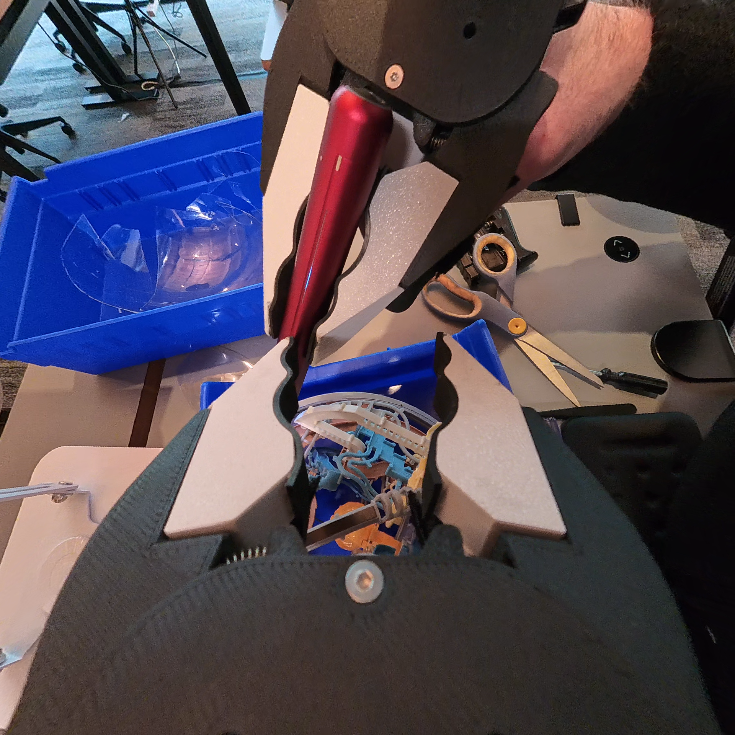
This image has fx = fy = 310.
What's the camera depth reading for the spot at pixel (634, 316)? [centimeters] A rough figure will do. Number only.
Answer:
31
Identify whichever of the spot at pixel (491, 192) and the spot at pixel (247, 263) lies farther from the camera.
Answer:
spot at pixel (247, 263)
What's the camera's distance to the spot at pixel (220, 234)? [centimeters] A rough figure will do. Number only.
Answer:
34
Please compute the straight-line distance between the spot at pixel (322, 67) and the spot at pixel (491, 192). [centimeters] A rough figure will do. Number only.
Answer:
7
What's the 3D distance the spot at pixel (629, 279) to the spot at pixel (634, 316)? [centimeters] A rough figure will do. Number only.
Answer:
4
